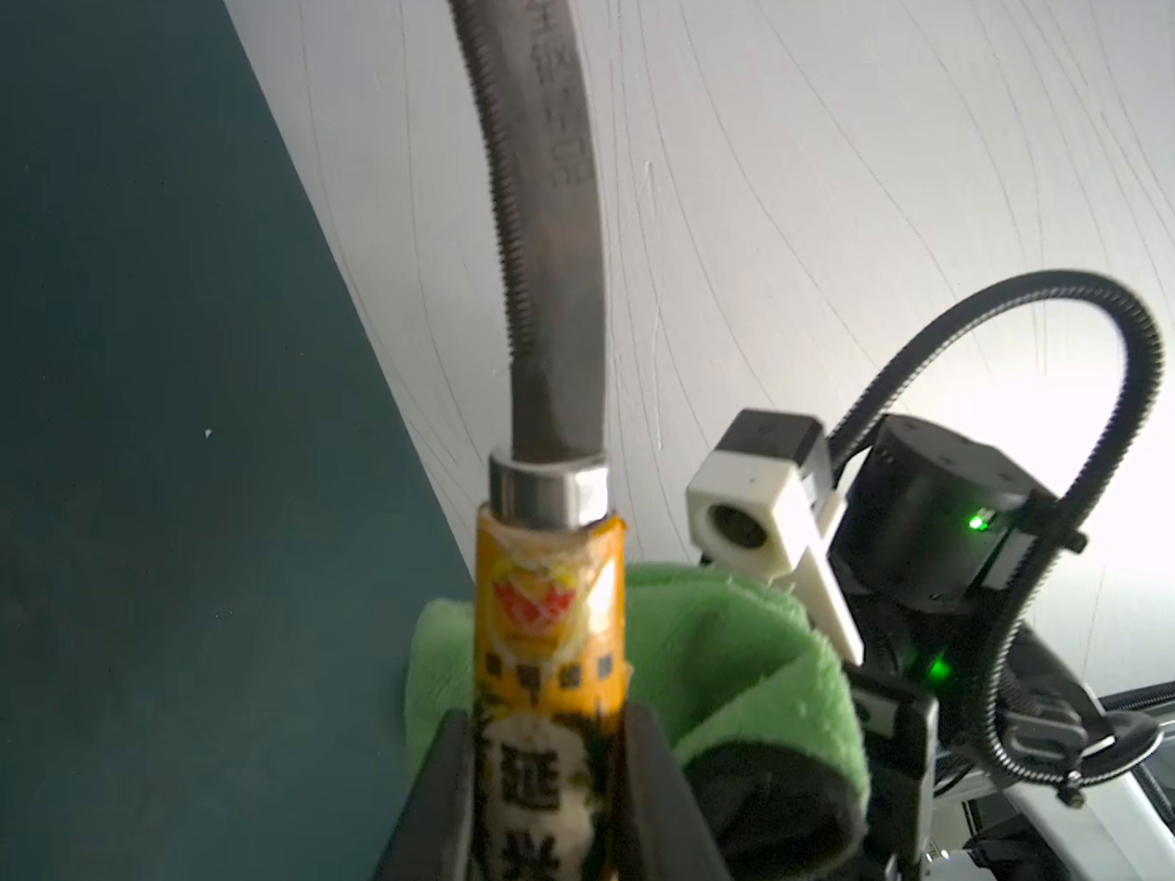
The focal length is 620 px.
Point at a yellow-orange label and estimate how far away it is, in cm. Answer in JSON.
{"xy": [553, 677], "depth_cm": 7.0}
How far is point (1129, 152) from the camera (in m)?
0.56
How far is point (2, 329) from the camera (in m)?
0.24
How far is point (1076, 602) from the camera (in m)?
0.65
